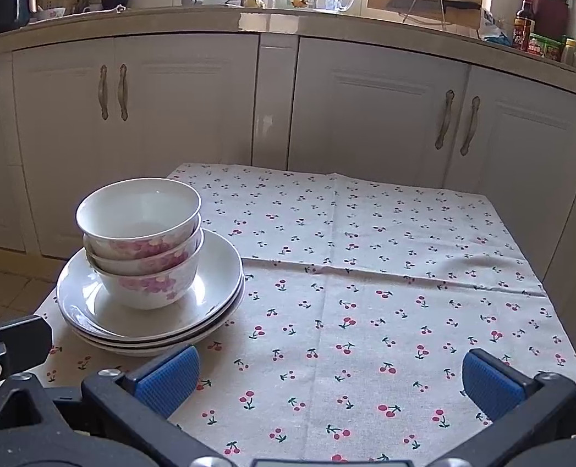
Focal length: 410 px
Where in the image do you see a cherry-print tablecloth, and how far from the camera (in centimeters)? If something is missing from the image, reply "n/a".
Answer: column 373, row 295, 42.1 centimeters
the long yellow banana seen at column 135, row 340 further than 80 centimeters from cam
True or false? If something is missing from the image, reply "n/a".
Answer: n/a
